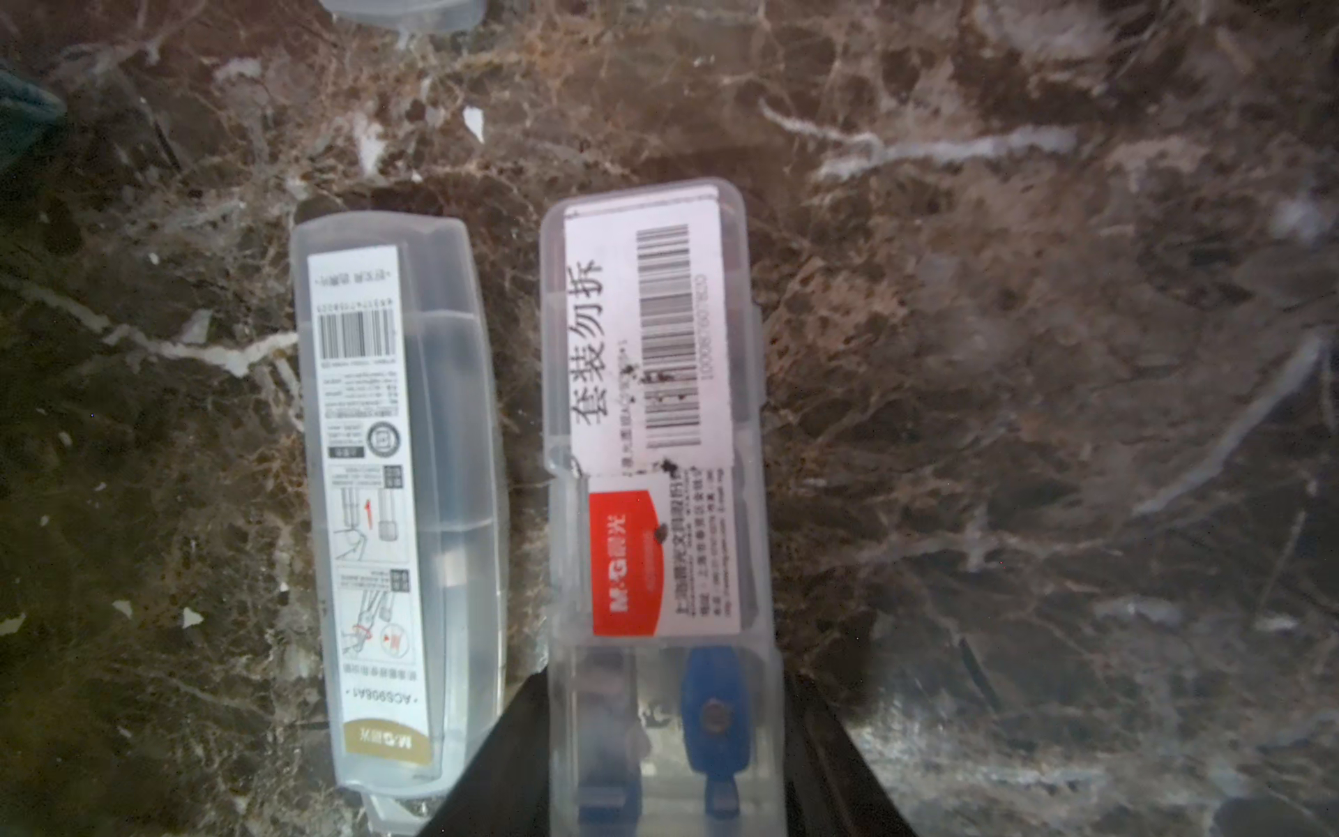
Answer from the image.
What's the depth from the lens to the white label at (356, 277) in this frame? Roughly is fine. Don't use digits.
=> Ten centimetres
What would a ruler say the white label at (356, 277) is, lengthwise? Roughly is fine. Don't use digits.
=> Eleven centimetres
